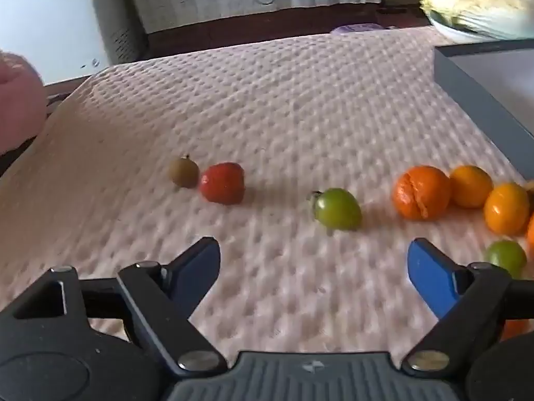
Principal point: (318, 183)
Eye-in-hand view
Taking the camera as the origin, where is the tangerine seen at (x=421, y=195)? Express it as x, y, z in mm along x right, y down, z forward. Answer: (71, 27, 251)
